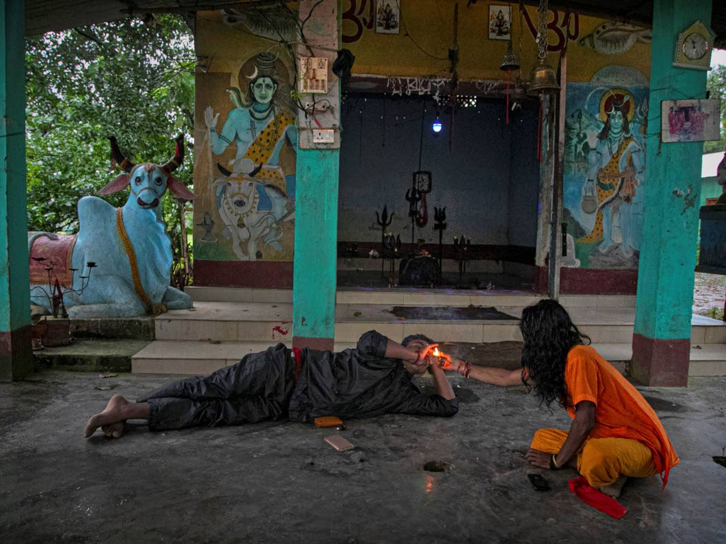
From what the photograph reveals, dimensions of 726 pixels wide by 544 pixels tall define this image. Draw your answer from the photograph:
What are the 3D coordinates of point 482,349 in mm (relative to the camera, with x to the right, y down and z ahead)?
(1396, 899, 6356)

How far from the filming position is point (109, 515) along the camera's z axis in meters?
2.81

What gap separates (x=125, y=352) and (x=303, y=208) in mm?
2525

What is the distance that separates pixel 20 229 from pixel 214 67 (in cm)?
395

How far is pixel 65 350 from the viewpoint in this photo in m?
5.81

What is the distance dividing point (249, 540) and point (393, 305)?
5428 mm

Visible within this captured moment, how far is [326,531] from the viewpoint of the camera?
2.74 meters

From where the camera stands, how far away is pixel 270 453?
12.1ft

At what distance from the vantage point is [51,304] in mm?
6558

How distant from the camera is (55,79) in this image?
11415 millimetres

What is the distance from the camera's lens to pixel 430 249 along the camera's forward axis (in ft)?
39.4

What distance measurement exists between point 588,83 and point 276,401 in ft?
22.9

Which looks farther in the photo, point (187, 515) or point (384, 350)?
point (384, 350)

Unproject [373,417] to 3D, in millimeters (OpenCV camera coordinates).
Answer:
(87, 1204, 4483)

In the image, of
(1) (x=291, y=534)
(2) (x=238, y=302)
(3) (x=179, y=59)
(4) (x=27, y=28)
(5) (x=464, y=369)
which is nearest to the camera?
(1) (x=291, y=534)

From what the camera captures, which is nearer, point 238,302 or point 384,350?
point 384,350

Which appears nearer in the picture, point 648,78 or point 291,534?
point 291,534

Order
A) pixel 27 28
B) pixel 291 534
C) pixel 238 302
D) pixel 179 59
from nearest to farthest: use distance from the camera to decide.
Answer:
pixel 291 534 < pixel 27 28 < pixel 238 302 < pixel 179 59

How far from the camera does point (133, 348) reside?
19.7ft

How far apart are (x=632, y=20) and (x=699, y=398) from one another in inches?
182

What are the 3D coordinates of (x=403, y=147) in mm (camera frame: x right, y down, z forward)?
(909, -2816, 12243)

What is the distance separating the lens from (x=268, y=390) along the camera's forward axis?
4.22 m

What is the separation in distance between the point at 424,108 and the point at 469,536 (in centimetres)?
1055
